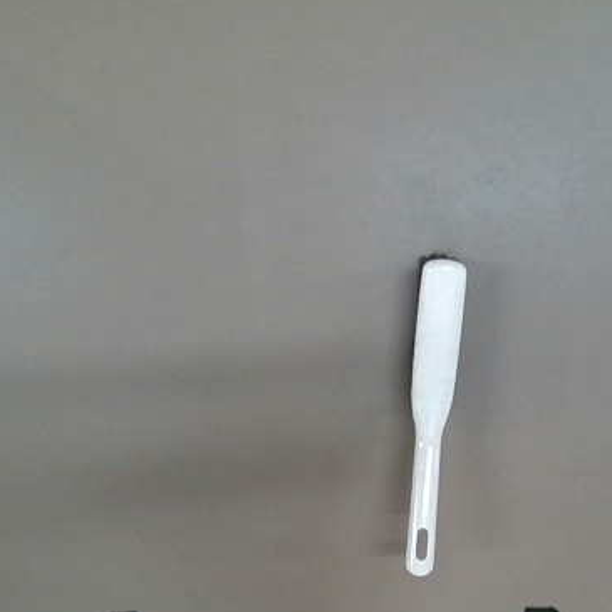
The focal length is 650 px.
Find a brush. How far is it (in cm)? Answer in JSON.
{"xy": [430, 408], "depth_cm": 58.1}
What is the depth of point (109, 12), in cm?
56.3
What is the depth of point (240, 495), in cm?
65.0
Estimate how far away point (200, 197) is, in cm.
59.2
